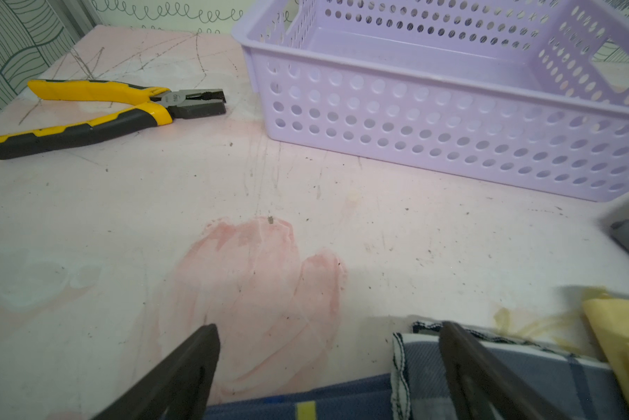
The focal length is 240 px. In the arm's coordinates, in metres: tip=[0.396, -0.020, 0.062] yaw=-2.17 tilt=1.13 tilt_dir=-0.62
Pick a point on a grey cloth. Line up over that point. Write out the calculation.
Grey cloth: pixel (574, 381)
Where the gripper would land: (326, 355)
Error right in the image ≈ 0.126 m
Error up in the image ≈ -0.012 m
Image right, in the arm's axes = (cos(yaw), sin(yaw)) = (cos(-2.17), sin(-2.17)) = (-0.564, -0.826)
Image up, in the arm's axes = (-sin(yaw), cos(yaw)) = (0.826, -0.564)
Move = error right · image right + error up · image up = 0.126 · (-0.564, -0.826) + (-0.012) · (0.826, -0.564) = (-0.081, -0.097) m
Goal = tip + move = (0.396, -0.020) + (-0.081, -0.097) = (0.315, -0.117) m
Length of the move = √((-0.081)² + (-0.097)²) = 0.126 m
Already lined up (within 0.02 m)? 0.126 ≥ 0.02, so no
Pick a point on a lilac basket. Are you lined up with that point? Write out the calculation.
Lilac basket: pixel (464, 88)
Where the gripper would land: (326, 355)
Error right in the image ≈ 0.083 m
Error up in the image ≈ 0.126 m
Image right, in the arm's axes = (cos(yaw), sin(yaw)) = (cos(-2.17), sin(-2.17)) = (-0.564, -0.826)
Image up, in the arm's axes = (-sin(yaw), cos(yaw)) = (0.826, -0.564)
Move = error right · image right + error up · image up = 0.083 · (-0.564, -0.826) + 0.126 · (0.826, -0.564) = (0.057, -0.140) m
Goal = tip + move = (0.396, -0.020) + (0.057, -0.140) = (0.453, -0.160) m
Length of the move = √(0.057² + (-0.140)²) = 0.151 m
Lined up (within 0.02 m)? 0.151 ≥ 0.02, so no
